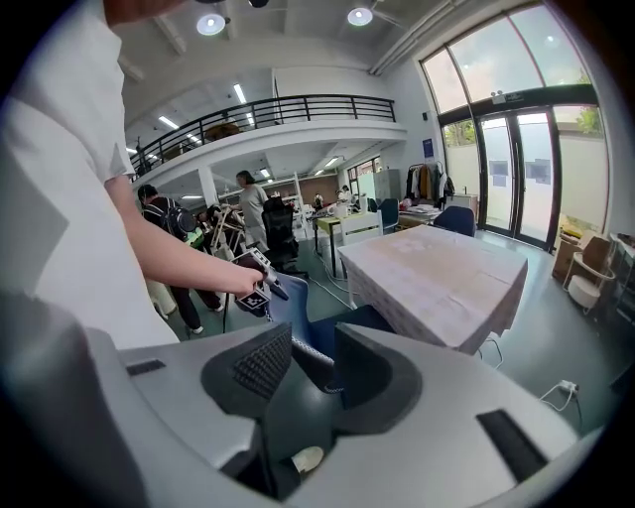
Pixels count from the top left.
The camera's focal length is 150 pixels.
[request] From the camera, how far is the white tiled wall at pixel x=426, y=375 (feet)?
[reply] Can't see any white tiled wall
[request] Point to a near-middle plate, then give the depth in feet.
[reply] No near-middle plate in view
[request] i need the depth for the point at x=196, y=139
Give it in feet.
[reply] 8.9 feet
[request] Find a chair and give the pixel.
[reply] x=288, y=303
